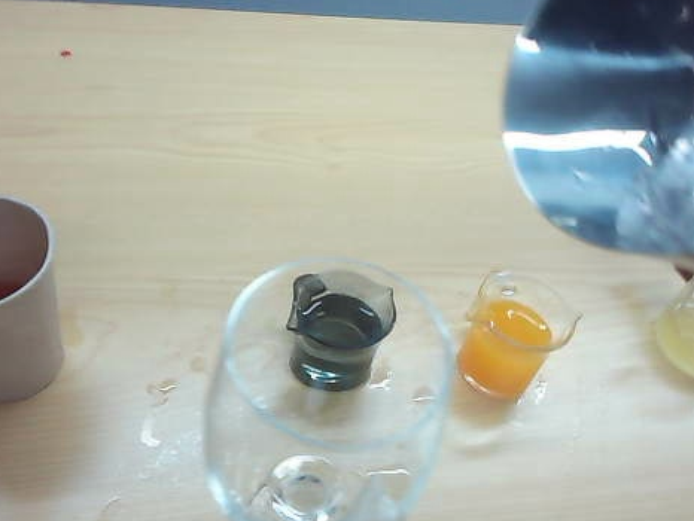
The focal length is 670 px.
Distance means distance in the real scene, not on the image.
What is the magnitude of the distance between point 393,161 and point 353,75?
0.410 ft

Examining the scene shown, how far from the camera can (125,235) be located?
0.473 metres

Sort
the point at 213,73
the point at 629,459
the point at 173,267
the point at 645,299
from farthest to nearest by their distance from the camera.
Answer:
the point at 213,73
the point at 645,299
the point at 173,267
the point at 629,459

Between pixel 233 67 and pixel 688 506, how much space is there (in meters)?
0.503

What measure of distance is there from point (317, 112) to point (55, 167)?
8.51 inches

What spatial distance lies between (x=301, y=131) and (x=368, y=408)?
0.875 ft

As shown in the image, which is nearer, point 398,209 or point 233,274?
point 233,274

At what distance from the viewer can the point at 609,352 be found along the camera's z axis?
0.465m

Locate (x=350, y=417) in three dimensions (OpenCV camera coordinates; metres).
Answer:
(0.002, 0.094, 0.403)

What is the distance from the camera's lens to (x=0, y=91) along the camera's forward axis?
1.827ft

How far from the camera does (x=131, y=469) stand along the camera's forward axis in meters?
0.363

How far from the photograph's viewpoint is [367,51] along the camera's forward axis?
679 mm

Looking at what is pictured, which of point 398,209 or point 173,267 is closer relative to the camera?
point 173,267

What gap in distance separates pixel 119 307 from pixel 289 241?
12.5 cm

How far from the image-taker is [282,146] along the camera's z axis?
56.2 cm

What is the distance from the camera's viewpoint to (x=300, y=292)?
0.384 meters

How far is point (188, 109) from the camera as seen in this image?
57.7 cm

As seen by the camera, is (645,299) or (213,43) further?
(213,43)

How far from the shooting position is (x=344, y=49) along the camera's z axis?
0.675 meters

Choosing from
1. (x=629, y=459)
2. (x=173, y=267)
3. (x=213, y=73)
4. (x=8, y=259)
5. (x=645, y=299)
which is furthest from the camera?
(x=213, y=73)

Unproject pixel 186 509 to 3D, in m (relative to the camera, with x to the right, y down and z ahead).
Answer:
(-0.083, 0.130, 0.352)

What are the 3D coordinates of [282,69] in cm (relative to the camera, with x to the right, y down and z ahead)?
(-5.9, -17.6, 63.6)

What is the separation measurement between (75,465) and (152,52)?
39.3 cm
